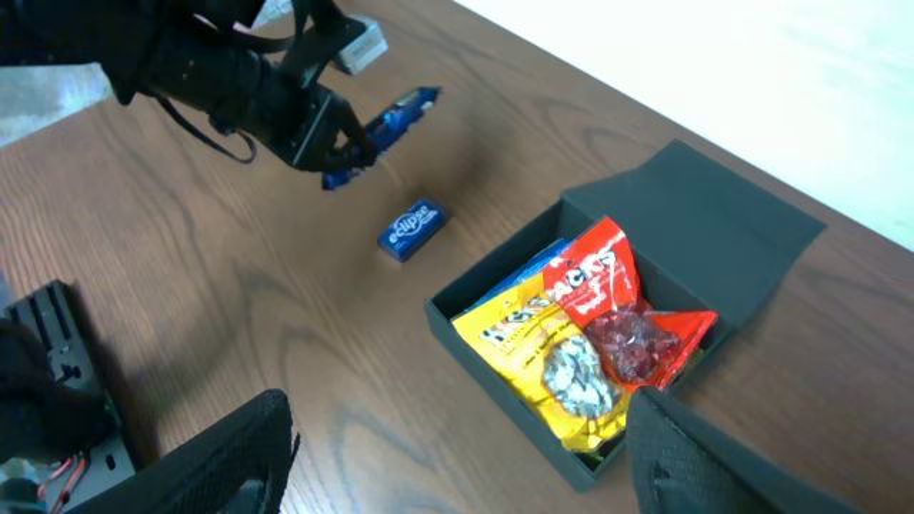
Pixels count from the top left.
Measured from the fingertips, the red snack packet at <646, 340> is 35.6 cm away.
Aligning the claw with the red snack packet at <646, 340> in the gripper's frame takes 16.8 cm right and 16.5 cm down.
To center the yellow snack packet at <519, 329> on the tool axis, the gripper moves 5.6 cm right and 15.3 cm down.
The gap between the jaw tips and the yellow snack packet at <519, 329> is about 31.2 cm.
